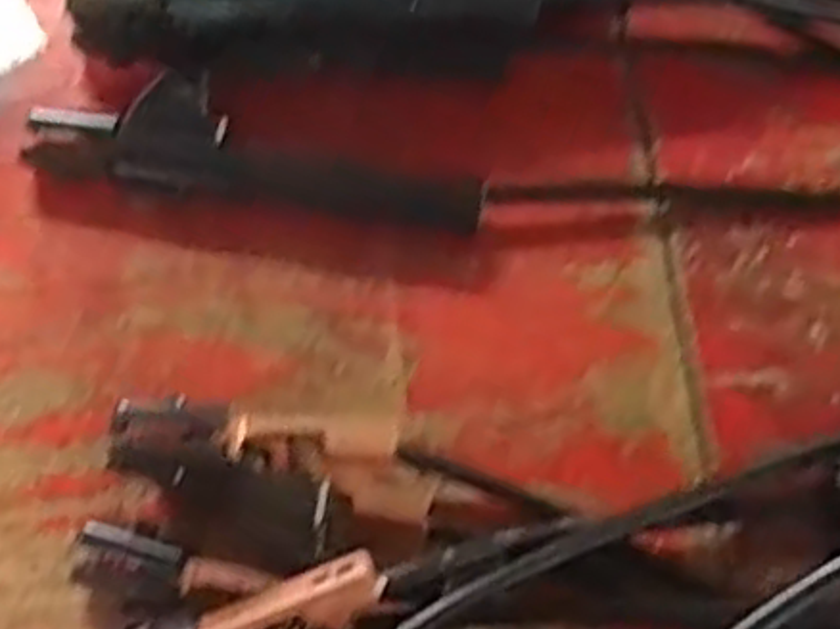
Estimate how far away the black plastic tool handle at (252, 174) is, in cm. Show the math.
Edge pixels: (30, 113), (486, 189)
Actual span: about 20.1 cm
Span in pixels = sqrt((486 - 30)^2 + (189 - 113)^2) = 462 px
Focal length: about 1160 px
Depth = focal length * actual span / span in pixels = 1160 * 20.1 / 462 = 50.5 cm
